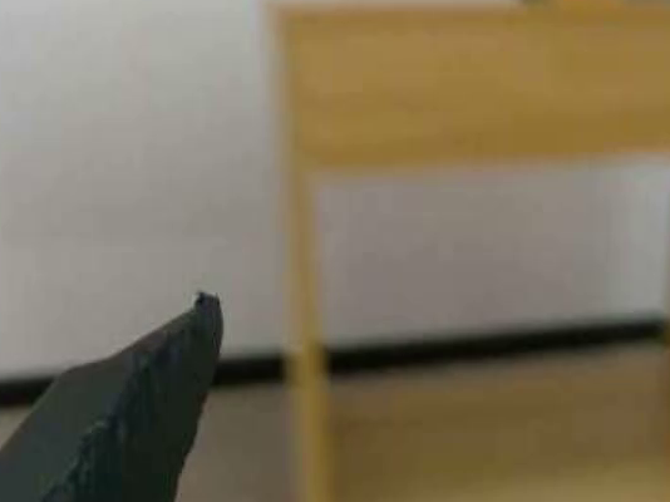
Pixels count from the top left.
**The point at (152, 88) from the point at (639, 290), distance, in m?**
0.955 meters

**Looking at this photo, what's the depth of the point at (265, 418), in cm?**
99.7 centimeters

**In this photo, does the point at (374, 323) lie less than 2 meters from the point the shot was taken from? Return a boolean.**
true

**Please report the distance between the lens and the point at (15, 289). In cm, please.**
111.9 centimeters

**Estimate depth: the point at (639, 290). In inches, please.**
46.5 inches

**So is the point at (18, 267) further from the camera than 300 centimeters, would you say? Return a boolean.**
false

